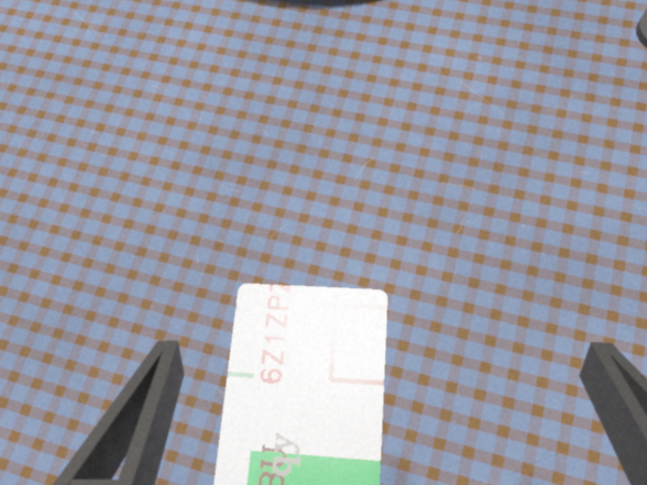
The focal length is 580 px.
- distance from camera to the card at pixel <303, 421>: 19.3 centimeters.
- the spot at pixel <606, 316> observed depth: 19.8 centimeters.
- the spot at pixel <255, 412> depth estimate: 19.5 centimeters.
- the spot at pixel <471, 359> distance from lens: 19.7 centimeters.
